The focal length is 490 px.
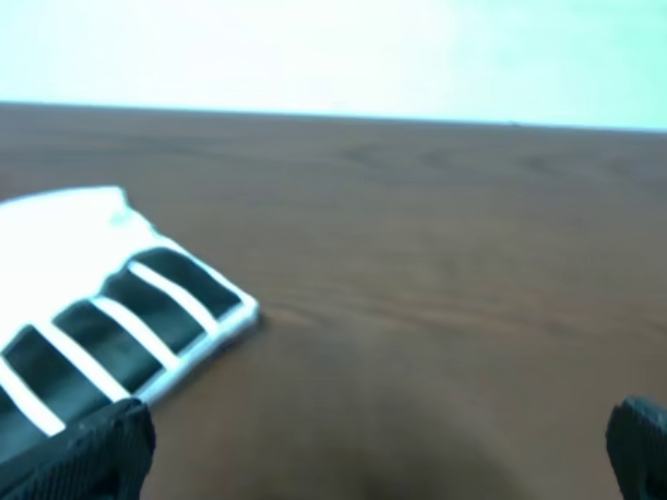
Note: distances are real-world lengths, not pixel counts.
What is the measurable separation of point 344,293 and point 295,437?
0.391 ft

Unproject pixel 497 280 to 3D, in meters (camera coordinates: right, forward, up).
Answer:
(0.129, 0.370, -0.023)

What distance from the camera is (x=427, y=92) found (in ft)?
1.907

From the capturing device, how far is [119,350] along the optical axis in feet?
0.886

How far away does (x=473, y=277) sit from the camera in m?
0.374

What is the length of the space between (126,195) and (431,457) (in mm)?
364

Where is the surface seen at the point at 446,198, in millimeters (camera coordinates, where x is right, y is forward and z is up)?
(110, 462, 49)

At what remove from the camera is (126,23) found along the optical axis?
0.577 metres

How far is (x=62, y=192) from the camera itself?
483 mm

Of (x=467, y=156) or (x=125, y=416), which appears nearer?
(x=125, y=416)

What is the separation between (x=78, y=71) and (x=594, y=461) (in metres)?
0.667

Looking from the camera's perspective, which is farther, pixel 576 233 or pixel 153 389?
pixel 576 233

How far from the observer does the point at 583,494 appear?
0.240 metres

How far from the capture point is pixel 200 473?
10.33 inches

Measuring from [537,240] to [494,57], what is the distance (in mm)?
257

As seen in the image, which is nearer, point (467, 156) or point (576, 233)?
point (576, 233)

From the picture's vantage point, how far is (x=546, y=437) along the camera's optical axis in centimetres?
26.6

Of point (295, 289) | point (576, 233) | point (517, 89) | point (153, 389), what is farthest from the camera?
point (517, 89)

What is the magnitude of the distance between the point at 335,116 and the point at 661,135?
0.407m

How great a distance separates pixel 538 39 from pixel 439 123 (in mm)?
145

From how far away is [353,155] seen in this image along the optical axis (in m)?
0.532

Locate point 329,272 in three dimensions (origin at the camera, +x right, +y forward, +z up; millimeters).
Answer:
(-2, 384, -18)

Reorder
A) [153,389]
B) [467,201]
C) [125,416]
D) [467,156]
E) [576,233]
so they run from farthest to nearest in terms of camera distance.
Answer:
[467,156]
[467,201]
[576,233]
[153,389]
[125,416]
